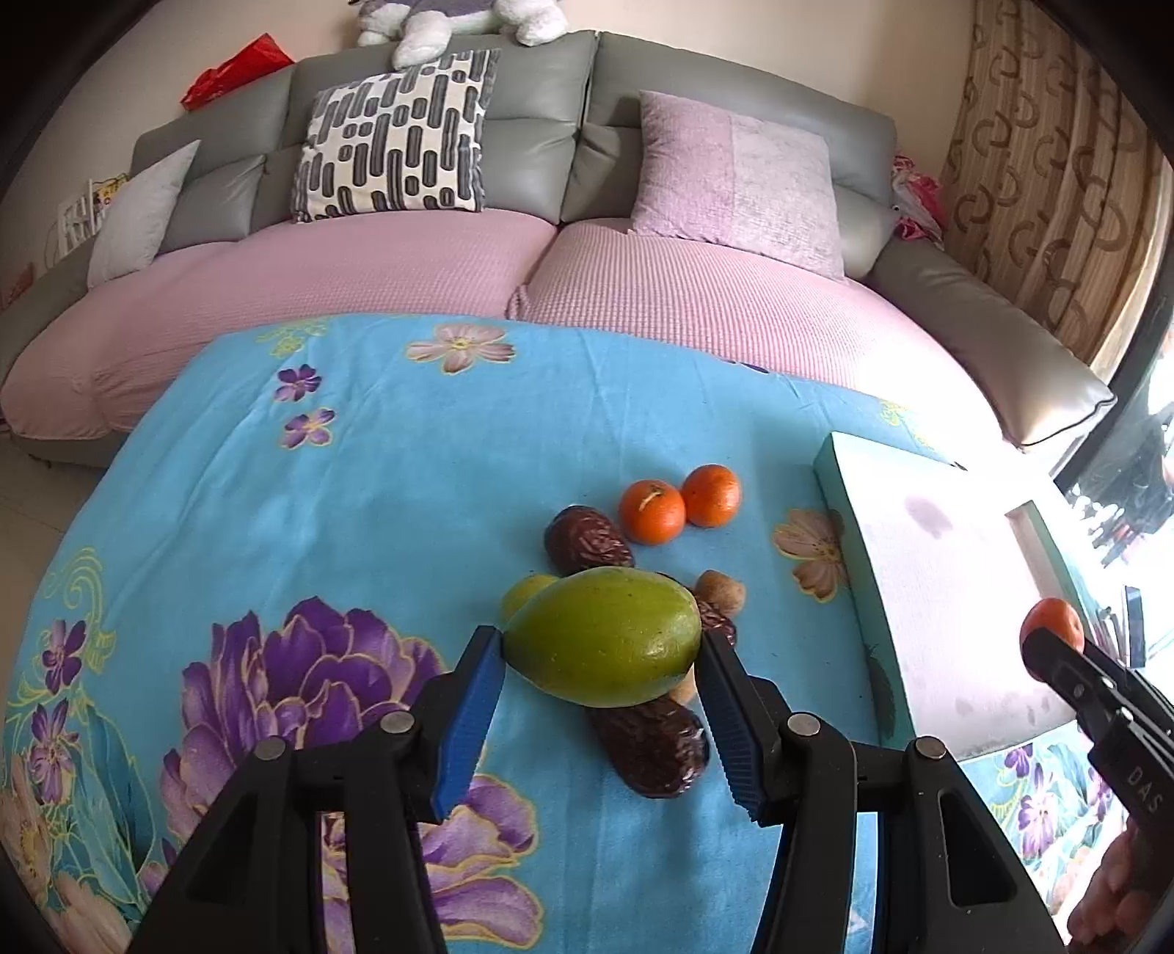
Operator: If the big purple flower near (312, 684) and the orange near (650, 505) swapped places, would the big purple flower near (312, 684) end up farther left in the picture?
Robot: No
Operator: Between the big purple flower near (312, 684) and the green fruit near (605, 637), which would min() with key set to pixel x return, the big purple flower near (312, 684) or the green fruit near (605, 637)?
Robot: The big purple flower
